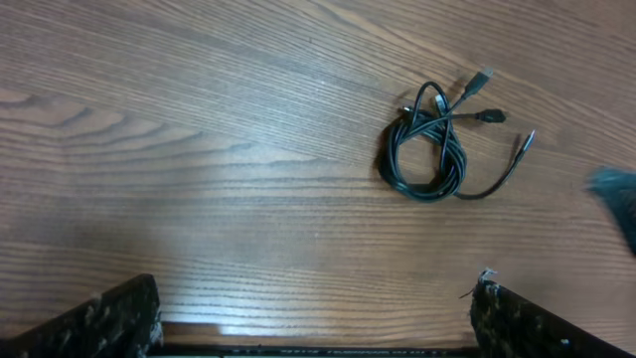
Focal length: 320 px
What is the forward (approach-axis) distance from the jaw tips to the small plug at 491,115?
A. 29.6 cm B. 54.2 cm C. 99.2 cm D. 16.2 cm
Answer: A
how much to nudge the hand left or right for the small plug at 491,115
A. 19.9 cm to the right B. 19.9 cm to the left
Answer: A
